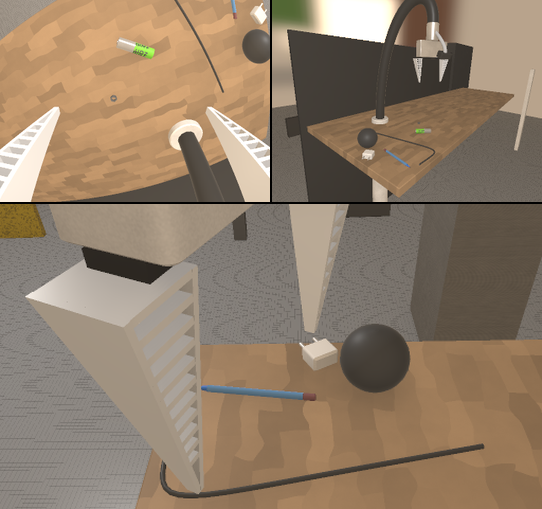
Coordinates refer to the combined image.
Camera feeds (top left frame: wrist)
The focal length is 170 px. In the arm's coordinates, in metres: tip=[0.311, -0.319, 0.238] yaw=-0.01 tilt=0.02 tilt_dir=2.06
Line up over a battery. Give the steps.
Battery: at (135, 48)
Going straight down, the gripper lands at: (127, 45)
Error right in the picture ~ 0.015 m
Error up in the picture ~ -0.004 m
Picture right, in the arm's axes = (cos(yaw), sin(yaw)) = (cos(-0.01), sin(-0.01)) = (1.000, -0.010)
Picture up, in the arm's axes = (-sin(yaw), cos(yaw)) = (0.010, 1.000)
Move = error right * picture right + error up * picture up = 0.015 * (1.000, -0.010) + (-0.004) * (0.010, 1.000) = (0.015, -0.004) m
Goal = tip + move = (0.311, -0.319) + (0.015, -0.004) = (0.326, -0.323) m
Length of the move = sqrt(0.015**2 + (-0.004)**2) = 0.016 m
Lined up before moving (within 0.02 m)? 0.016 < 0.02, so yes
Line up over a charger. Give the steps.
Charger: at (258, 14)
Going straight down, the gripper lands at: (127, 45)
Error right in the picture ~ 0.282 m
Error up in the picture ~ 0.094 m
Picture right, in the arm's axes = (cos(yaw), sin(yaw)) = (cos(-0.01), sin(-0.01)) = (1.000, -0.010)
Picture up, in the arm's axes = (-sin(yaw), cos(yaw)) = (0.010, 1.000)
Move = error right * picture right + error up * picture up = 0.282 * (1.000, -0.010) + 0.094 * (0.010, 1.000) = (0.283, 0.091) m
Goal = tip + move = (0.311, -0.319) + (0.283, 0.091) = (0.594, -0.228) m
Length of the move = sqrt(0.283**2 + 0.091**2) = 0.297 m
Lined up before moving (within 0.02 m)? 0.297 >= 0.02, so no
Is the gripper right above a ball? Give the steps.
Ball: at (257, 46)
Going straight down, the gripper lands at: (127, 45)
Error right in the picture ~ 0.253 m
Error up in the picture ~ 0.028 m
Picture right, in the arm's axes = (cos(yaw), sin(yaw)) = (cos(-0.01), sin(-0.01)) = (1.000, -0.010)
Picture up, in the arm's axes = (-sin(yaw), cos(yaw)) = (0.010, 1.000)
Move = error right * picture right + error up * picture up = 0.253 * (1.000, -0.010) + 0.028 * (0.010, 1.000) = (0.253, 0.025) m
Goal = tip + move = (0.311, -0.319) + (0.253, 0.025) = (0.564, -0.294) m
Length of the move = sqrt(0.253**2 + 0.025**2) = 0.254 m
Lined up (within 0.02 m)? 0.254 >= 0.02, so no
